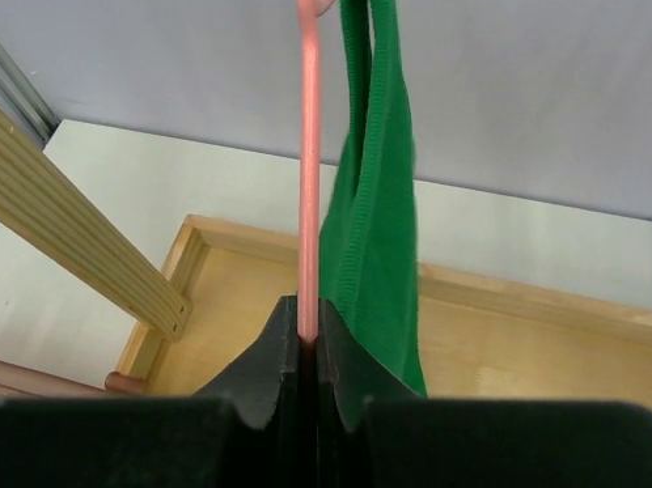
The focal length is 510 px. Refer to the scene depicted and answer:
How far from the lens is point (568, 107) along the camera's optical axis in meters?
0.500

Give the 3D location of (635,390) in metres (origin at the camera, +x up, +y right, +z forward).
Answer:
(-0.148, 0.312, 0.520)

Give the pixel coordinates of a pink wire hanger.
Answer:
[308,160]

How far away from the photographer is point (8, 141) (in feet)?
0.905

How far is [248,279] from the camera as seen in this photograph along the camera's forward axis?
1.971 ft

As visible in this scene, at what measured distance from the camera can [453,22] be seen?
44.9 centimetres

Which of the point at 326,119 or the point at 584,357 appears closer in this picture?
the point at 584,357

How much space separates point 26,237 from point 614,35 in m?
0.470

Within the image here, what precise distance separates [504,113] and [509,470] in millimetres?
547

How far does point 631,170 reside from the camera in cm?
55.4

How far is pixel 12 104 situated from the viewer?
0.692 metres

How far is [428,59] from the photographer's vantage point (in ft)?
1.614

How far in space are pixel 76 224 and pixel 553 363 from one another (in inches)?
18.52

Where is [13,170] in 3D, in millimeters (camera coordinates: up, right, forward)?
(42, -177, 283)

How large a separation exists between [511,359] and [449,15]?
1.131 feet

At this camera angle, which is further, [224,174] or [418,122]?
[224,174]

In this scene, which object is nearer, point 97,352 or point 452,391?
point 452,391

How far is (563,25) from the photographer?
0.425m
